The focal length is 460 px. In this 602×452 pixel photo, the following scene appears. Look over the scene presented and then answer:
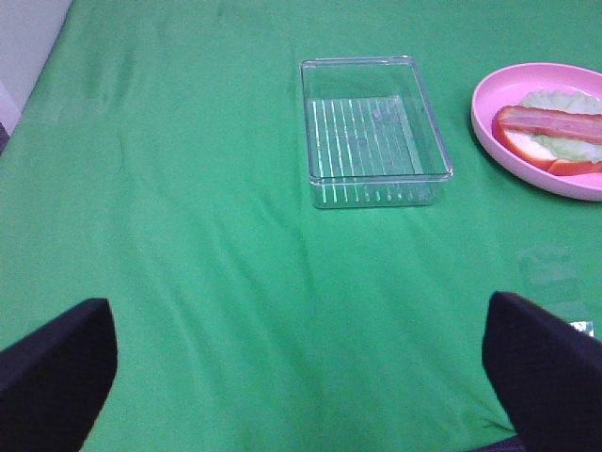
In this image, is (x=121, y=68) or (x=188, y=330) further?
(x=121, y=68)

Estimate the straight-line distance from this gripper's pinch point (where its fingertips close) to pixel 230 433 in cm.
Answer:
25.1

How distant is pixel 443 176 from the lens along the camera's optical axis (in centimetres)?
42.9

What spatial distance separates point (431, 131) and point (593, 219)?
6.94 inches

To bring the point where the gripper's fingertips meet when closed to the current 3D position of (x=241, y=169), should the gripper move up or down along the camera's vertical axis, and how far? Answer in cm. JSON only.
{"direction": "up", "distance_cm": 7.1}

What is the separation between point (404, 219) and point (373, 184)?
0.05 metres

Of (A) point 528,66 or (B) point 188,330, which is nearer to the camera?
(B) point 188,330

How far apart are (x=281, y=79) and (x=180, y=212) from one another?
0.783 ft

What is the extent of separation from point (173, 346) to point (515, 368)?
0.31m

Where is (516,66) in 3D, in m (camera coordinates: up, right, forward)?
(0.167, 0.262, 0.563)

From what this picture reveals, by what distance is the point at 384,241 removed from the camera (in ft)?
1.43

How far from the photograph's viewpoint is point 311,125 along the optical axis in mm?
540

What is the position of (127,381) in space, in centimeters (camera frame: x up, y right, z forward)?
(-13.3, -13.0, 35.3)

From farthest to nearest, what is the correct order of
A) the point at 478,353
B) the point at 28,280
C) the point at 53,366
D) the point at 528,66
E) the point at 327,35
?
the point at 327,35
the point at 528,66
the point at 28,280
the point at 478,353
the point at 53,366

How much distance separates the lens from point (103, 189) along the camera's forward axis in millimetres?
475

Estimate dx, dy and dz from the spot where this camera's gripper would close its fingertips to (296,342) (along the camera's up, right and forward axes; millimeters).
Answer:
(-78, -2, 253)

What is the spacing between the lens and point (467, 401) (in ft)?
1.14

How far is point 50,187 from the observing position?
18.74 inches

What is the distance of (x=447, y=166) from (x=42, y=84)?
1.628 ft

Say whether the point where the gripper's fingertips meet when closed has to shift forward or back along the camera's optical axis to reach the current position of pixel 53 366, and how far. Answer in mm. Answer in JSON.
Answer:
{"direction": "back", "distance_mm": 29}

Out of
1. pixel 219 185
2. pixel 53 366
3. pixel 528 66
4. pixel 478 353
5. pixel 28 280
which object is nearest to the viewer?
pixel 53 366

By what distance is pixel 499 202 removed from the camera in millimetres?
468

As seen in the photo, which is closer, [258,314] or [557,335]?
[557,335]

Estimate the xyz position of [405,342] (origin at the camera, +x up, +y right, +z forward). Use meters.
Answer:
(-0.110, 0.086, 0.374)

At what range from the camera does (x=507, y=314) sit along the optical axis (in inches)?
4.29

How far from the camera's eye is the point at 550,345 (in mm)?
94

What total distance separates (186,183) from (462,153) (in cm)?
30.0
